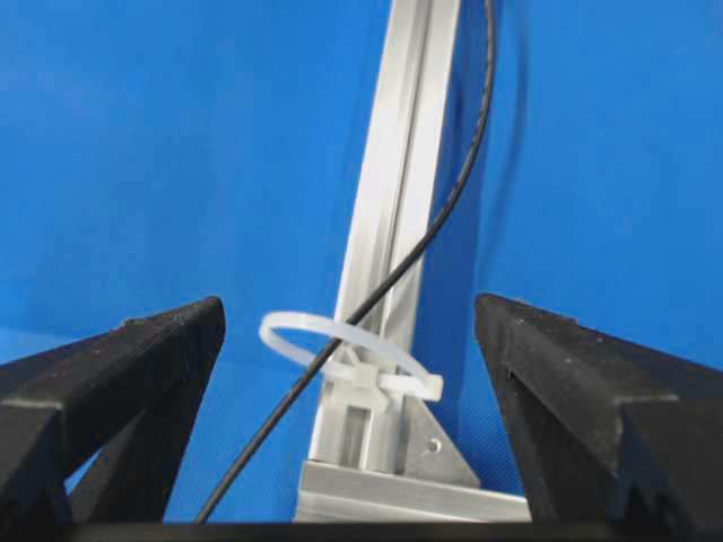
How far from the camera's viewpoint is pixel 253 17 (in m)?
0.342

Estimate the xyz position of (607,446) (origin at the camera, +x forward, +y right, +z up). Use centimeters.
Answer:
(8.8, 3.0, -2.0)

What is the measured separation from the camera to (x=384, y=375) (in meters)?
0.249

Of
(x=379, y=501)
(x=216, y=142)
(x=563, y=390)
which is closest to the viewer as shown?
(x=563, y=390)

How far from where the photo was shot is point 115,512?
0.362 feet

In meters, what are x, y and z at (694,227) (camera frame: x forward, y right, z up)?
(0.314, 0.144, 0.023)

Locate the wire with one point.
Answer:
(452, 203)

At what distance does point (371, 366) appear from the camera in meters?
0.249

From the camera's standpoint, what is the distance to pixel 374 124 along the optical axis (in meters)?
0.287

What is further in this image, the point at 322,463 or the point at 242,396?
the point at 242,396

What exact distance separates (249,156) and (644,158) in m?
0.174

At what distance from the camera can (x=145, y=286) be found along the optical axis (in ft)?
0.976

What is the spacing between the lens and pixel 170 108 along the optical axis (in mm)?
326

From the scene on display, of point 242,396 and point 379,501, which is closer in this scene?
point 379,501

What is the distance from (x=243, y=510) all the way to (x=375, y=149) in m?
0.144

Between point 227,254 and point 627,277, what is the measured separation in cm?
16.6

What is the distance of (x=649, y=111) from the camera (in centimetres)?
33.3

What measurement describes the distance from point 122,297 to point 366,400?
0.372ft
